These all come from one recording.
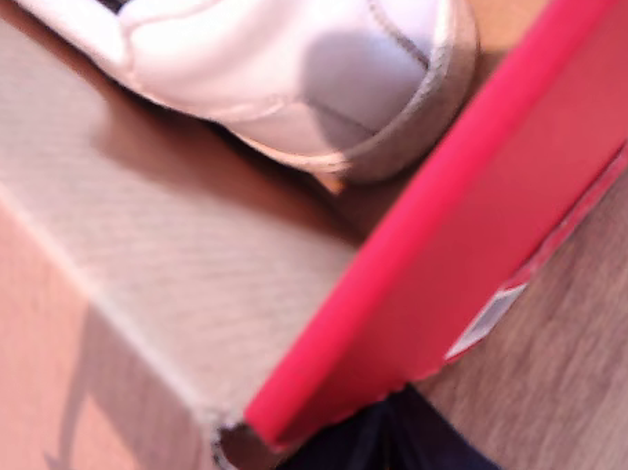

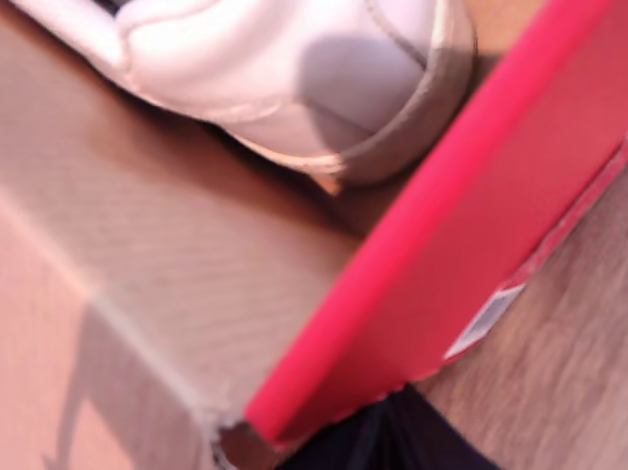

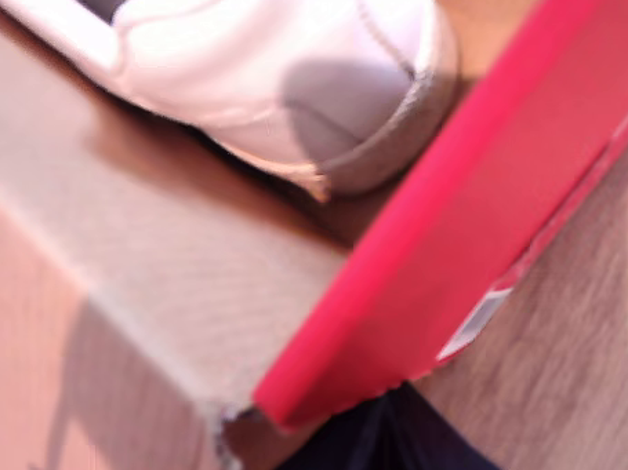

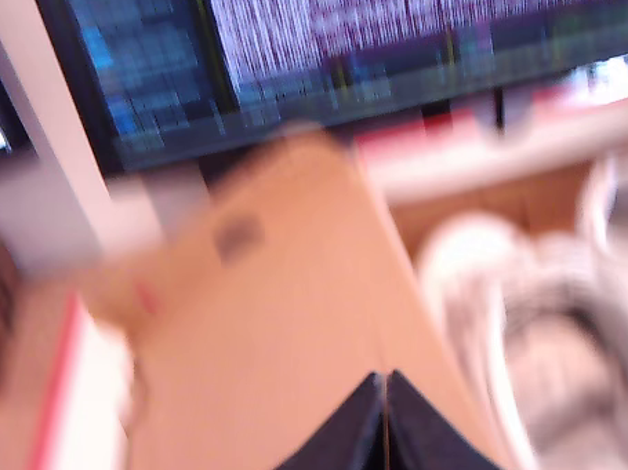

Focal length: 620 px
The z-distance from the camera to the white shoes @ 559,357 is 0.285 metres.
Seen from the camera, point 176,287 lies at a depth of 0.431 metres.
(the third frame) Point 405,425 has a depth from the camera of 0.103 metres.
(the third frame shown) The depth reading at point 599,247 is 0.166 metres.
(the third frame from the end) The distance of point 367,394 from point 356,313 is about 0.034 metres.
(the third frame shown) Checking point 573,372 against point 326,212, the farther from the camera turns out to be point 326,212.
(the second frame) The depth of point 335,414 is 0.094 metres.
